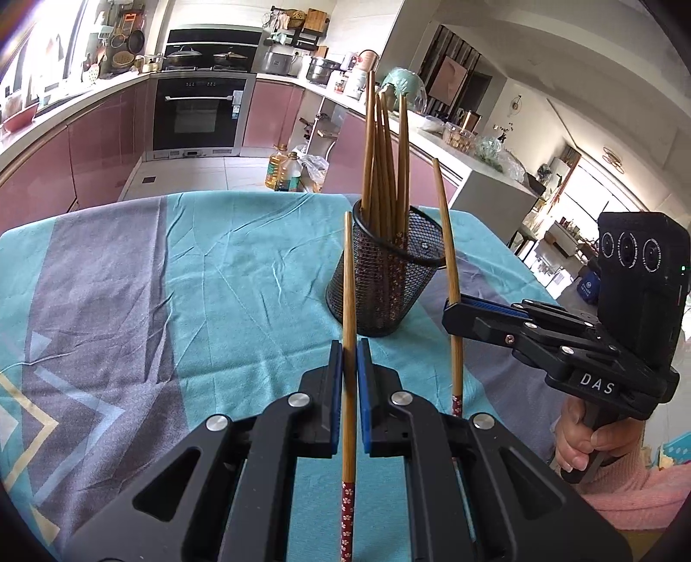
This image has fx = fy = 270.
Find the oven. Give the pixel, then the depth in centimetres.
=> (x=194, y=113), 157 centimeters
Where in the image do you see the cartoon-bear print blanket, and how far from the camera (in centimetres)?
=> not visible
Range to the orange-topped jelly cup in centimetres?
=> not found
